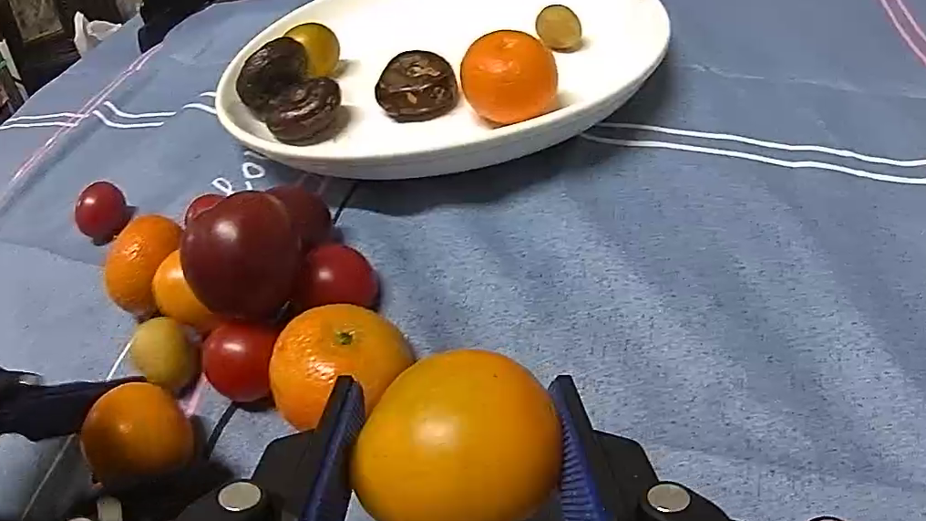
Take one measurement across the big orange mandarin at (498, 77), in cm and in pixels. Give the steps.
Physical size ≈ 4.3 cm
Endpoints: (461, 85), (555, 66)
Apparent size = √((555 - 461)² + (85 - 66)²) = 96 px
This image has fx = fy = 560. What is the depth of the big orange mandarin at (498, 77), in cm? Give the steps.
Depth = focal length · physical size / apparent size = 560 · 4.3 / 96 = 25.1 cm
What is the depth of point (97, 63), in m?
0.520
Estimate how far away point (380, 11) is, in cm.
38.0
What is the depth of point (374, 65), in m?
0.337
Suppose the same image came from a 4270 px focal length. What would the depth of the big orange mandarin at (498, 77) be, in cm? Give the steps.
Depth = focal length · physical size / apparent size = 4270 · 4.3 / 96 = 191.3 cm
